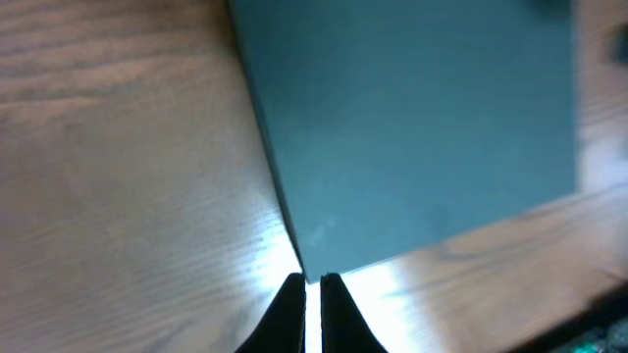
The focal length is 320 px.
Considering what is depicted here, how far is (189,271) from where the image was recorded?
253 millimetres

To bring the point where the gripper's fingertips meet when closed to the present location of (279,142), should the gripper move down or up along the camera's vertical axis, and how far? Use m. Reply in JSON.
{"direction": "up", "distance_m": 0.052}

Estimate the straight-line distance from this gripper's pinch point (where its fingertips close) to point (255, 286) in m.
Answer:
0.190

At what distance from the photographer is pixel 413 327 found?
0.316 metres

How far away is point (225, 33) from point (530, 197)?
24.2cm

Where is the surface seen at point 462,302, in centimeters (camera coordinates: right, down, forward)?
(15.0, 12.9, 32.5)

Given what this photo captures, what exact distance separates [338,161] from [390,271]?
0.162 metres

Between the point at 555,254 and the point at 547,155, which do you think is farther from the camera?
the point at 555,254

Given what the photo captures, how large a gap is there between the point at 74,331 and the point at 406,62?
30.4cm

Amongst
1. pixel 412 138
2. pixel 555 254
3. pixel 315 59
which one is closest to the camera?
pixel 315 59

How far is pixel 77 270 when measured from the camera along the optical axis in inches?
9.16

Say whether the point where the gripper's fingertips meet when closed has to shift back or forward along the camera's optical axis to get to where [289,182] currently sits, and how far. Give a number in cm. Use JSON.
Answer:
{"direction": "forward", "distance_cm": 8.2}

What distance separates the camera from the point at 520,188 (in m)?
0.213

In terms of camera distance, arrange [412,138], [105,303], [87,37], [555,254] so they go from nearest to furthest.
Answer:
[412,138] < [87,37] < [105,303] < [555,254]

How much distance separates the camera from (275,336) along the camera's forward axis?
59 mm

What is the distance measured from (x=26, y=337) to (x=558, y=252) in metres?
0.491

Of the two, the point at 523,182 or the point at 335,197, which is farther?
the point at 523,182

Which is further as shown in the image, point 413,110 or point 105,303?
point 105,303

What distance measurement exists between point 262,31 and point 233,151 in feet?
0.348

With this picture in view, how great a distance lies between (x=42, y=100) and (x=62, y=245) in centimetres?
10.2

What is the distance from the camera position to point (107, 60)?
0.694 feet

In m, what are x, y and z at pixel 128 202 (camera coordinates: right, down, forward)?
(-0.138, 0.019, 0.232)

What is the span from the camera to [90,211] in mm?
227

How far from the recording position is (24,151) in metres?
0.211

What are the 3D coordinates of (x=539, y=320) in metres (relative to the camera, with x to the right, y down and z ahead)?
(0.252, 0.162, 0.356)

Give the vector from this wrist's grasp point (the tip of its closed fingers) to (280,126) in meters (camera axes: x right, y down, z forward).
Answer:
(-0.018, -0.060, 0.074)

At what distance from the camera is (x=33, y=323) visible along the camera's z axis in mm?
233
